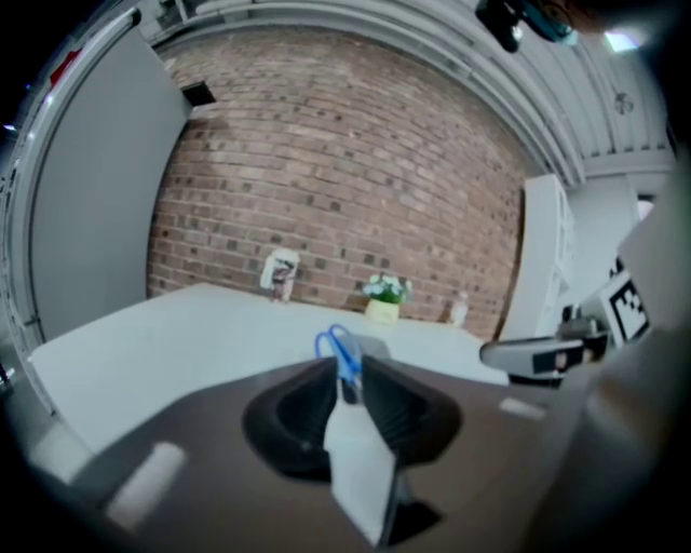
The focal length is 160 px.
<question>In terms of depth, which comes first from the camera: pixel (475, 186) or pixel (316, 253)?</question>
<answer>pixel (316, 253)</answer>
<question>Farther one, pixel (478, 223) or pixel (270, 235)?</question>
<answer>pixel (478, 223)</answer>
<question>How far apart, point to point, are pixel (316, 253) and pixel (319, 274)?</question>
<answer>about 8.4 cm</answer>
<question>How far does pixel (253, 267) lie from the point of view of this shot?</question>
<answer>about 57.2 cm</answer>
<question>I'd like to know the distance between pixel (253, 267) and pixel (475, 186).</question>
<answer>about 120.4 cm</answer>
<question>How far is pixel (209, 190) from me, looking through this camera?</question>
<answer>about 49.0 cm</answer>
